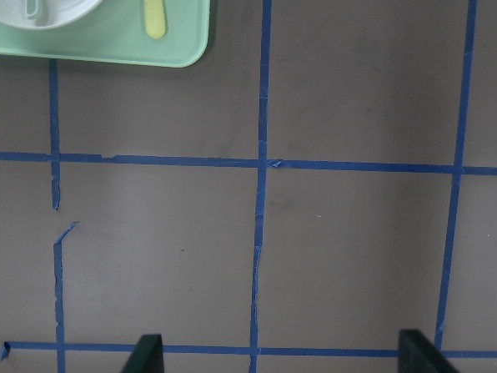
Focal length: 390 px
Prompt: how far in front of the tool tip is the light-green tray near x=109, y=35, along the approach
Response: ~30.1 centimetres

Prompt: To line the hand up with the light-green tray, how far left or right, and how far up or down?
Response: left by 17.4 centimetres and up by 21.7 centimetres

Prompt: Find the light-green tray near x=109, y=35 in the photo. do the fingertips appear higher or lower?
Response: lower

